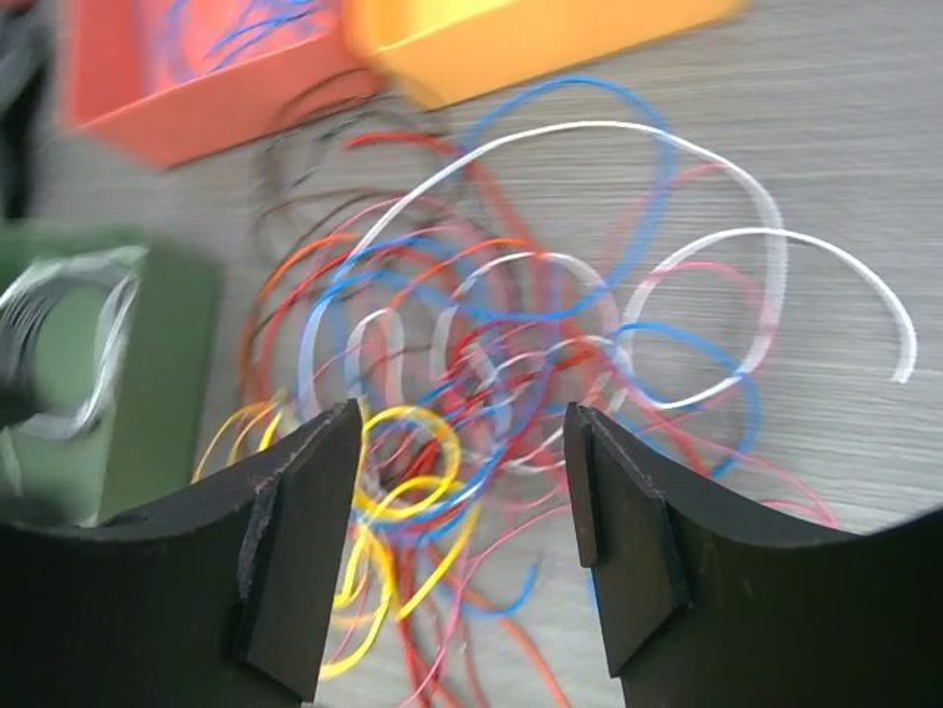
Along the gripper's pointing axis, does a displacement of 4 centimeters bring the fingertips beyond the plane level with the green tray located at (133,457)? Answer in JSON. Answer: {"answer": false}
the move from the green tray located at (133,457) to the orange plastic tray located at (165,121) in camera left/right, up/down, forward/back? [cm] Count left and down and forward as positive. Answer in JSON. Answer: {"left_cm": 0.0, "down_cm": -18.8, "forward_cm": 3.1}
